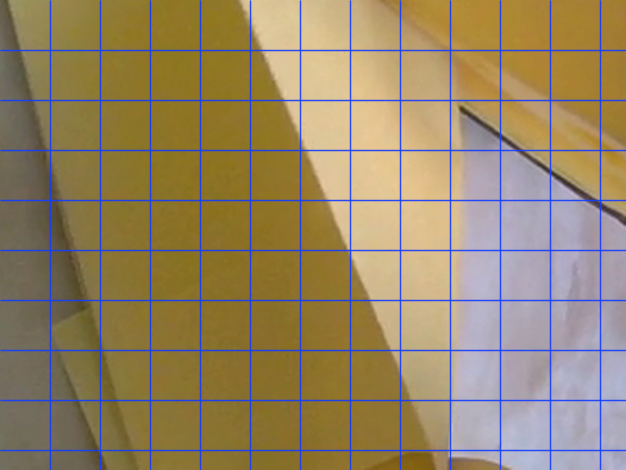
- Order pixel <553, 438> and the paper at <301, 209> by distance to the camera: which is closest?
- the paper at <301, 209>
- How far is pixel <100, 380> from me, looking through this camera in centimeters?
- 9.2 centimetres
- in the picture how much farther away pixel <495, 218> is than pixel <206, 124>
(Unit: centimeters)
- 7.6 centimetres
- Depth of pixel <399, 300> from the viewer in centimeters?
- 9.6 centimetres
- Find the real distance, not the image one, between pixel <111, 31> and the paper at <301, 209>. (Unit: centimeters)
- 2.5 centimetres
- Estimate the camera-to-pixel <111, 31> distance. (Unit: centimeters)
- 8.1 centimetres
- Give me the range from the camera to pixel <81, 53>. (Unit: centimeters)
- 8.1 centimetres
